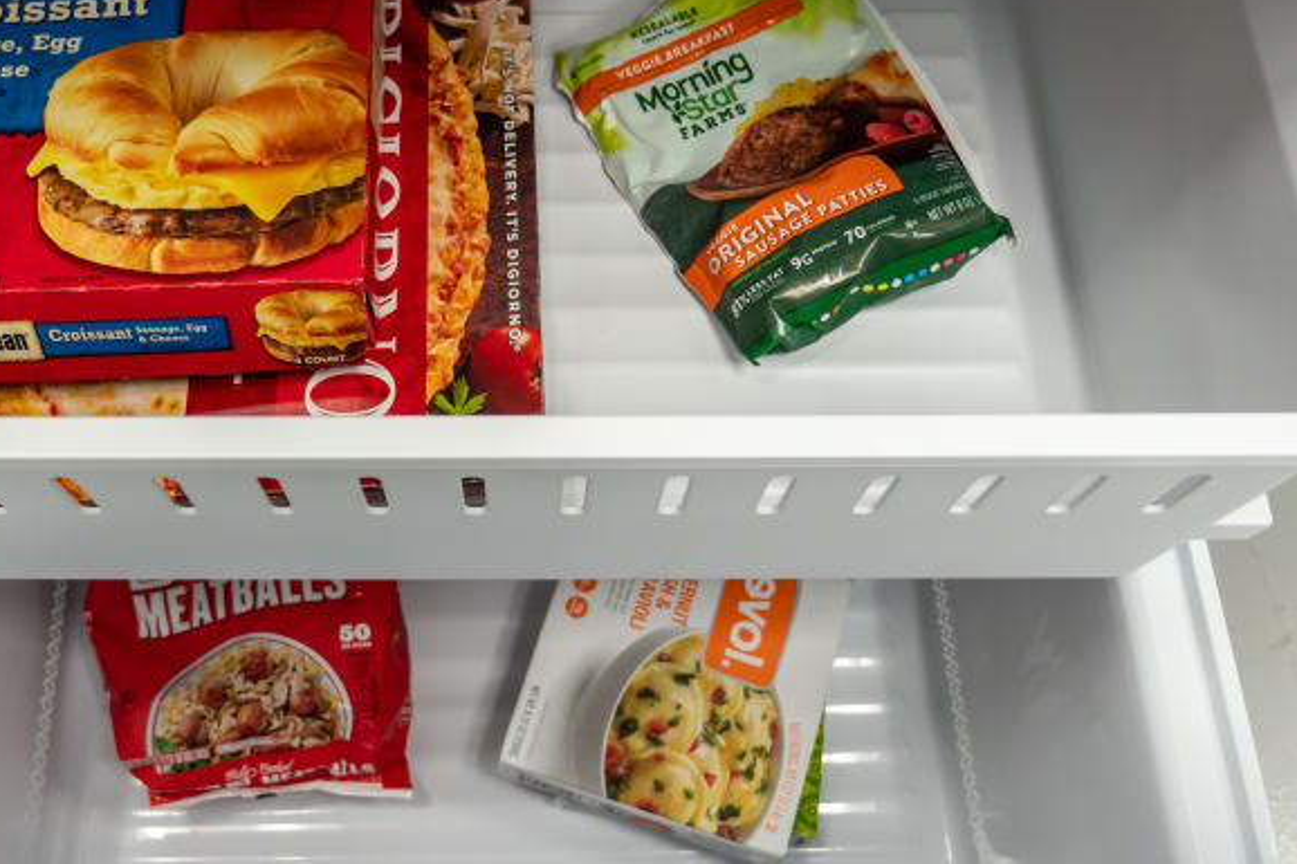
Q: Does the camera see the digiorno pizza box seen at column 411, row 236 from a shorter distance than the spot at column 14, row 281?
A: No.
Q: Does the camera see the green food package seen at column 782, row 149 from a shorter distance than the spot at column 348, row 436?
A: No.
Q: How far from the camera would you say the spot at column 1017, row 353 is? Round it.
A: 0.61 m.
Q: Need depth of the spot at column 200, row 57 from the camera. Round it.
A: 0.55 m.
